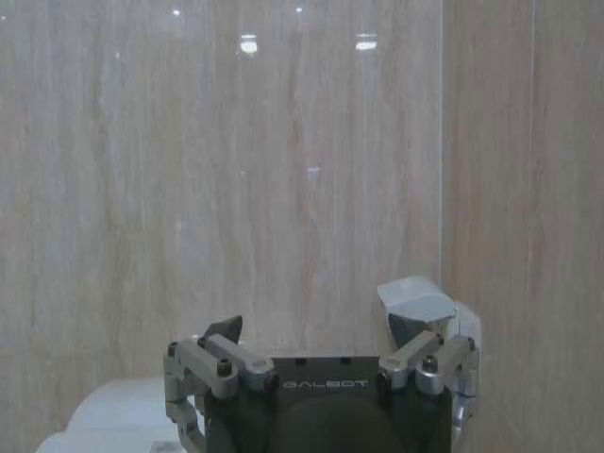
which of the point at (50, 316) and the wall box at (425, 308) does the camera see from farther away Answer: The point at (50, 316).
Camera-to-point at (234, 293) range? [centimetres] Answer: 60.7 centimetres.
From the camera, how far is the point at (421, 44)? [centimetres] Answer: 58.0 centimetres.
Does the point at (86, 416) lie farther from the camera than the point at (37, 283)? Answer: No.
